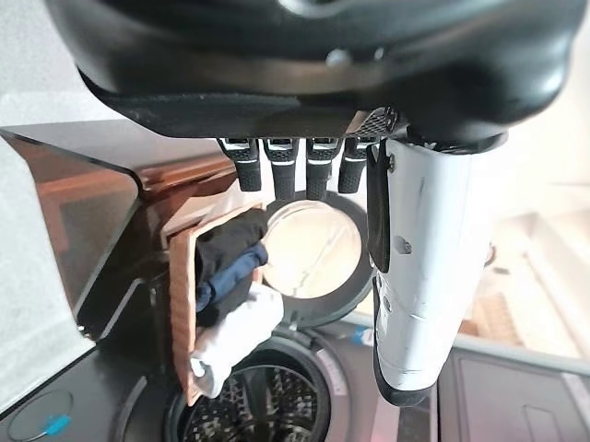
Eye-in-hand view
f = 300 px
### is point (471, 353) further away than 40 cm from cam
Yes.

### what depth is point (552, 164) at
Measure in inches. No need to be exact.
Roughly 53 in.

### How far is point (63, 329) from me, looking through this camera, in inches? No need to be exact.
About 23 in.

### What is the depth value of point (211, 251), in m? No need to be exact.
I'd say 0.49 m.

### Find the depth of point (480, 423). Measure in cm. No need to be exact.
About 50 cm.

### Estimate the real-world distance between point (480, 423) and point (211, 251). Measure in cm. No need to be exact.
Close to 53 cm.

